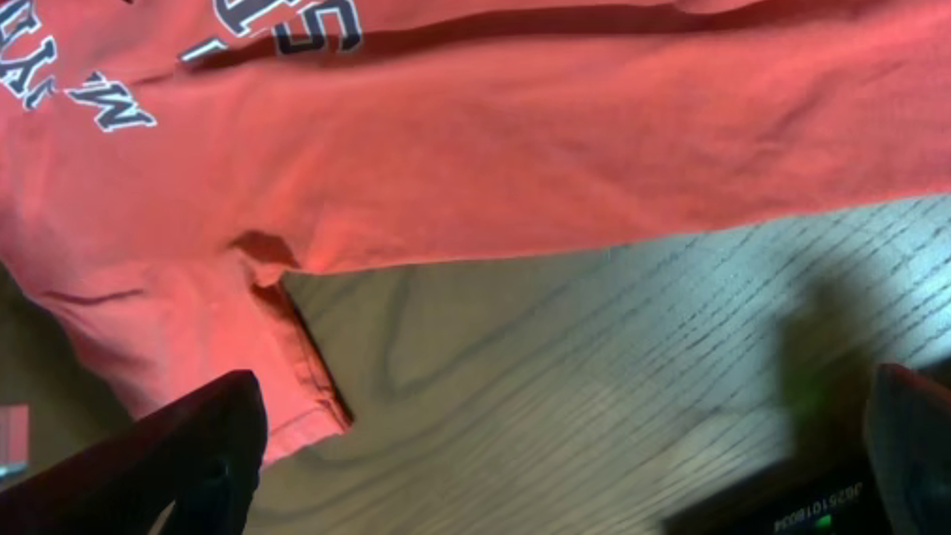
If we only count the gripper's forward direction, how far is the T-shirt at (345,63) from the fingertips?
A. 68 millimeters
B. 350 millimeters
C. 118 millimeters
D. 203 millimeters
D
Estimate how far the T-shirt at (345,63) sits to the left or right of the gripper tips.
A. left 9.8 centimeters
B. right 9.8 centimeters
A
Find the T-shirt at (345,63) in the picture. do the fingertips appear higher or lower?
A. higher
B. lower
B
